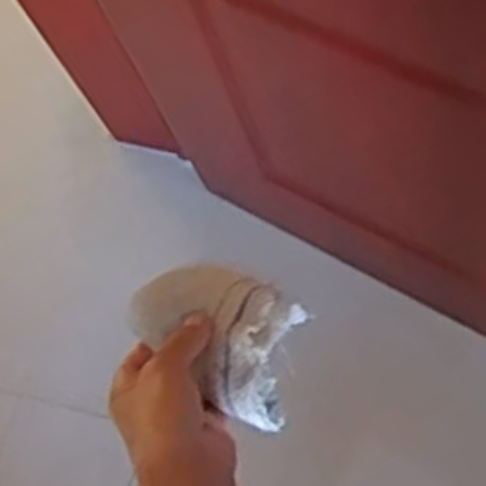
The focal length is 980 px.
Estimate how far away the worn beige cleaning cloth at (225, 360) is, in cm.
59.7
